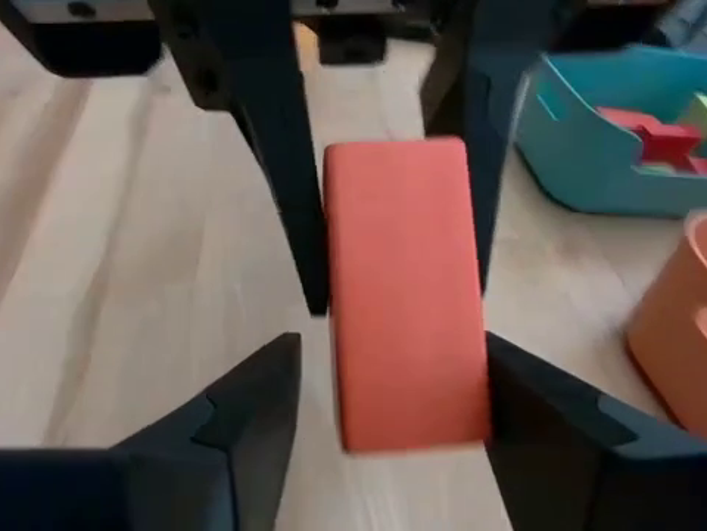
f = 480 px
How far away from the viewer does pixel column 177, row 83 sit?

Roughly 37.7 cm.

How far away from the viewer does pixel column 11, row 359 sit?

Roughly 20.9 cm.

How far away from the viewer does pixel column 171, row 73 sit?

Roughly 38.6 cm.

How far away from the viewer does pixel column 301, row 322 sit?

Roughly 25.3 cm.

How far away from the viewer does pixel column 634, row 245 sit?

Roughly 35.4 cm.

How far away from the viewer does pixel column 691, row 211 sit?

Roughly 38.4 cm.

